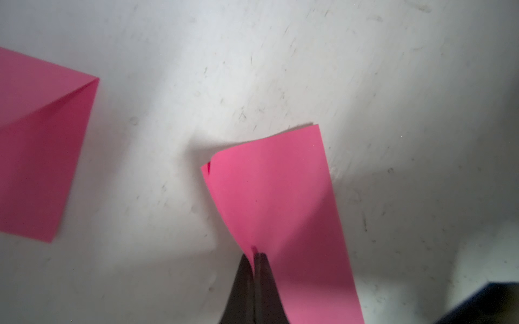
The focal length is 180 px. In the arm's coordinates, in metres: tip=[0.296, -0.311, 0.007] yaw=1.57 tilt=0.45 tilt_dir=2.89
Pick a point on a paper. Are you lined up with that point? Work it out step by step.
Paper: pixel (269, 182)
Where the gripper would land: (256, 261)
Offset right in the image ≈ 0.006 m
Offset up in the image ≈ 0.039 m
Image right, in the arm's axes = (cos(yaw), sin(yaw)) = (cos(1.57), sin(1.57)) = (0.001, 1.000)
Image up, in the arm's axes = (-sin(yaw), cos(yaw)) = (-1.000, 0.001)
Move = offset right * image right + offset up * image up = 0.006 * (0.001, 1.000) + 0.039 * (-1.000, 0.001) = (-0.039, 0.006) m
New position = tip + move = (0.296, -0.311) + (-0.039, 0.006) = (0.257, -0.305) m
Length of the move = sqrt((-0.039)^2 + 0.006^2) = 0.039 m
Lined up (within 0.02 m)? 0.039 >= 0.02, so no
